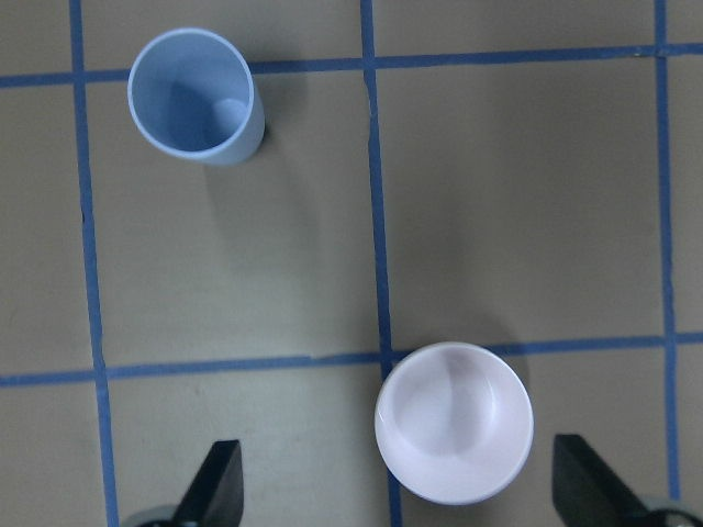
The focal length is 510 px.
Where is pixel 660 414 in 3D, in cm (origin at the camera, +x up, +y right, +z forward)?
(-12.9, 26.5, 44.0)

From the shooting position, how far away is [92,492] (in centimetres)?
43.8

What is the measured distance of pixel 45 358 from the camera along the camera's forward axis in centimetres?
43.1

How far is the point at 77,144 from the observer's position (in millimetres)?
422

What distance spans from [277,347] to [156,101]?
0.214 meters

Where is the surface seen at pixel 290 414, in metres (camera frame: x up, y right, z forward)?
(-0.127, -0.055, 0.436)

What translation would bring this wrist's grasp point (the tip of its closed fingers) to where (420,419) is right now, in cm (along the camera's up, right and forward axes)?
(-7.5, 4.4, 27.5)

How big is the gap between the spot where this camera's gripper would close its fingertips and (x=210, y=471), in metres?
0.059

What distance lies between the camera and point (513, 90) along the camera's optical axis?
0.423 metres

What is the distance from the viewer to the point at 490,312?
17.05 inches

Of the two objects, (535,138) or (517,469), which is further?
(535,138)

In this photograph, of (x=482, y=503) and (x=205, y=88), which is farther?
(x=482, y=503)

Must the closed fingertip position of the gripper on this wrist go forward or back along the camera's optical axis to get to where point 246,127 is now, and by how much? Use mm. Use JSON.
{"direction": "forward", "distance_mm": 191}

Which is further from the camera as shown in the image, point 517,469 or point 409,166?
point 409,166

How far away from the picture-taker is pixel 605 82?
16.67 inches

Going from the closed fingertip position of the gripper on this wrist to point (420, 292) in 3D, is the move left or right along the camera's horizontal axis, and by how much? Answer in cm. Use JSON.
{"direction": "right", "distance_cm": 4.3}

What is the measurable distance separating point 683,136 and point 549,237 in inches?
5.54

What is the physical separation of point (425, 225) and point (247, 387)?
20.4 cm

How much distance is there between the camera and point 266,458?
0.438 metres

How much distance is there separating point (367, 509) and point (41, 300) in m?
0.331

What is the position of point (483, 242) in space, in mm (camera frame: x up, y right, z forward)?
(20, 109, 430)

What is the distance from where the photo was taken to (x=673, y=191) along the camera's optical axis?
1.408 feet

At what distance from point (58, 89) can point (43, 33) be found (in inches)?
1.84

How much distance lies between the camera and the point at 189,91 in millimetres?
397

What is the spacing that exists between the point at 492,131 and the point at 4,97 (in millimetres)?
405
